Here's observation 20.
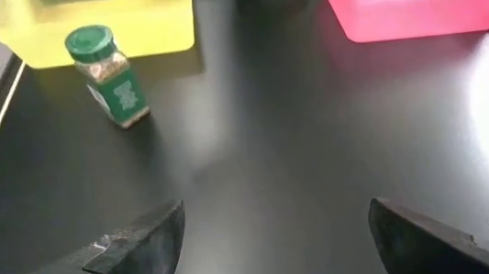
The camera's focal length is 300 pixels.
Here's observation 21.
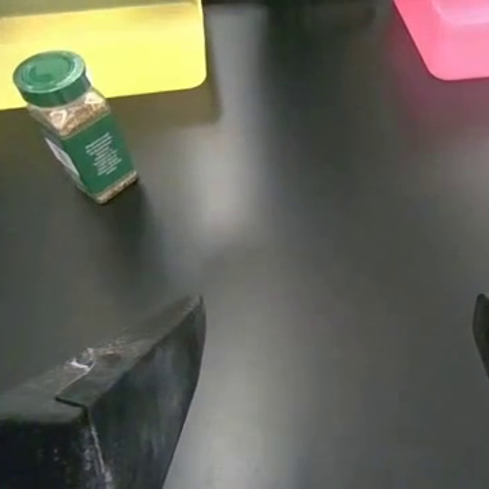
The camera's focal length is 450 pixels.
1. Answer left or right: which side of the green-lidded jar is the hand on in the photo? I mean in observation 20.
Right
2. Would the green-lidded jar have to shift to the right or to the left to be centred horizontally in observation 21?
Right
